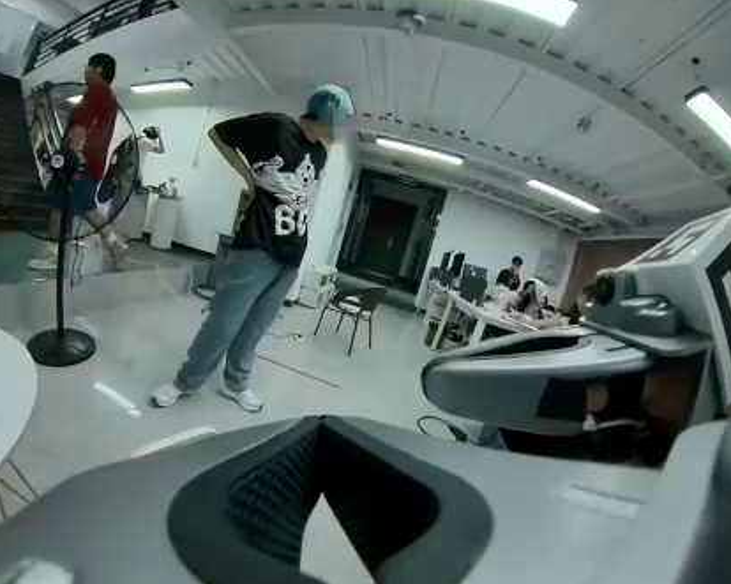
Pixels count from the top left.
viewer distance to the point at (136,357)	122 cm
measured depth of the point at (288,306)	324 cm
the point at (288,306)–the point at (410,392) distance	189 cm
